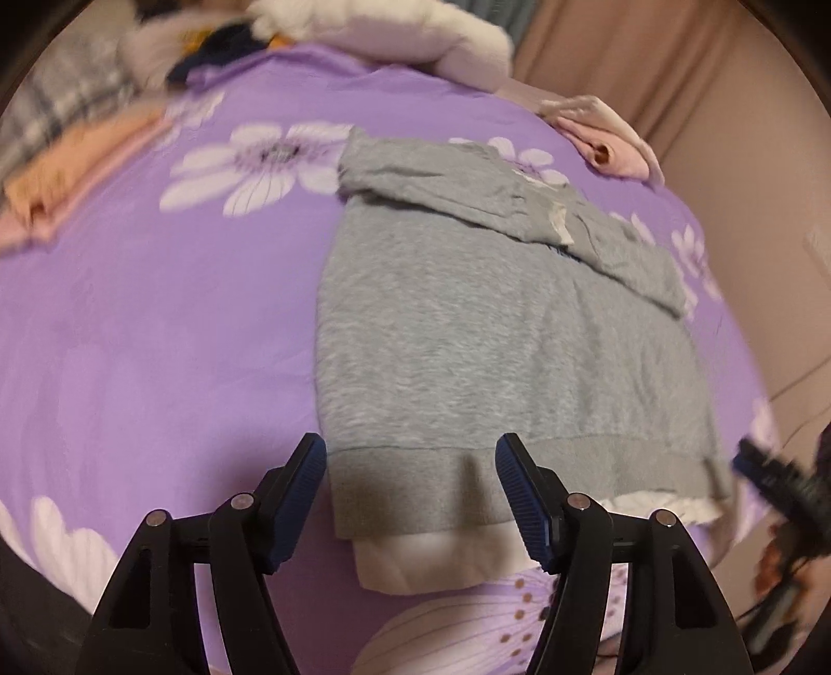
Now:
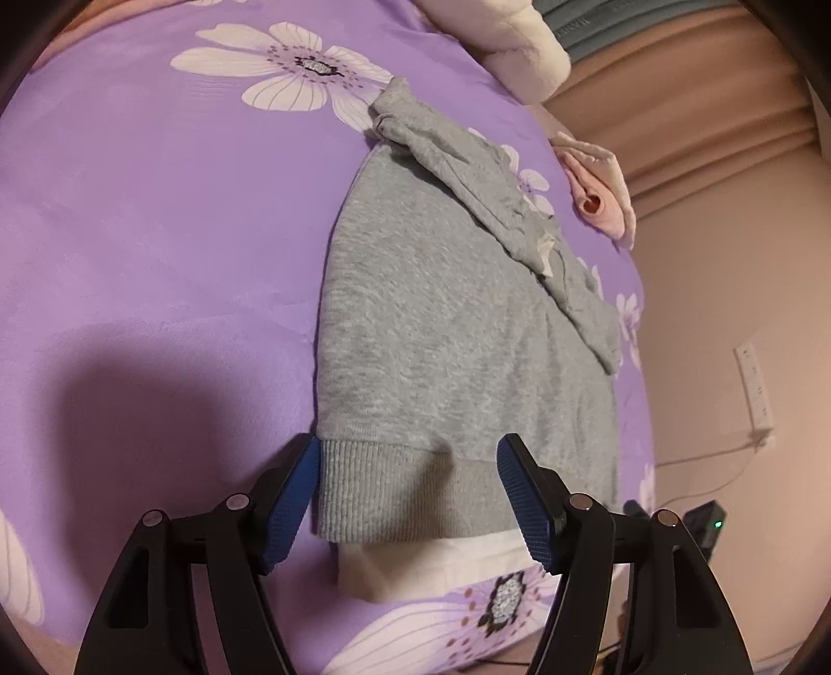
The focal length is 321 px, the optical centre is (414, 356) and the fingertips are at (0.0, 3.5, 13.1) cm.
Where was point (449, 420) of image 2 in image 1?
[462, 415]
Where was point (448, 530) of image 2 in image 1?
[465, 520]
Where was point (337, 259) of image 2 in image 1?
[321, 309]
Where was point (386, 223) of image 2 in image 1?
[363, 264]
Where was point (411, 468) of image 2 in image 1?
[406, 466]
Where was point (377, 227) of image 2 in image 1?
[355, 270]
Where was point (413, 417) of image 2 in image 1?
[403, 421]
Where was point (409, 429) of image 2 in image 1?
[396, 431]
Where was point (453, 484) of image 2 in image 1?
[464, 475]
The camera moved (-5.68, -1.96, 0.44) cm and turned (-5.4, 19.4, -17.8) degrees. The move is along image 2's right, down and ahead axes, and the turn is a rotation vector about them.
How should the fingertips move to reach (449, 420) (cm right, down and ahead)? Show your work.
In image 1: (462, 415)
Lens distortion: small
With the camera's turn undone = (462, 415) rotated by (5.4, -19.4, 17.8) degrees = (338, 380)
Shift in x = 338 - 449 = -111 px
Pixels from centre = 338 - 414 = -76 px
Depth = (focal length × move right - pixels from centre × move ahead) / shift = (321 × (-5.68) - (-76) × 0.44) / (-111) = (-1823.28 - (-33.44)) / (-111) = -1789.84 / (-111) = 16.1 cm
Right of the camera = (x - centre x) × depth / focal length = (449 - 414) × 16.1 / 321 = 1.8 cm
Down from the camera = (y - centre y) × depth / focal length = (420 - 356) × 16.1 / 321 = 3.2 cm
Offset = (right, down, depth) - fingertips = (1.8, 3.2, 16.1) - (0.0, 3.5, 13.1) = (1.8, -0.3, 3.0) cm
Between the fingers? no
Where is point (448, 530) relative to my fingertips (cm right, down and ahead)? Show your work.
In image 1: (465, 520)
Lens distortion: large, but it mostly cancels out here
With the camera's turn undone = (465, 520) rotated by (5.4, -19.4, 17.8) degrees = (309, 479)
Shift in x = 309 - 448 = -139 px
Pixels from centre = 309 - 414 = -105 px
Depth = (focal length × move right - pixels from centre × move ahead) / shift = (321 × (-5.68) - (-105) × 0.44) / (-139) = (-1823.28 - (-46.2)) / (-139) = -1777.08 / (-139) = 12.8 cm
Right of the camera ≈ 1.5 cm
Down from the camera ≈ 7.8 cm
Offset = (right, down, depth) - fingertips = (1.5, 7.8, 12.8) - (0.0, 3.5, 13.1) = (1.5, 4.3, -0.3) cm
Between the fingers? no
